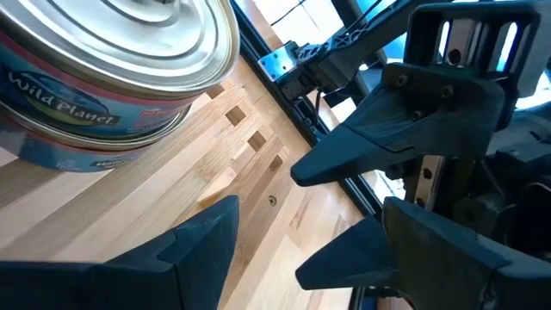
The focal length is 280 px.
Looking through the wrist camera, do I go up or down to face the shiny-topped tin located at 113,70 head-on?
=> up
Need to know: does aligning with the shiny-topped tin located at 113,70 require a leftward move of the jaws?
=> yes
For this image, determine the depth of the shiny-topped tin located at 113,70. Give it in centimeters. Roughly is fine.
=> ~8cm
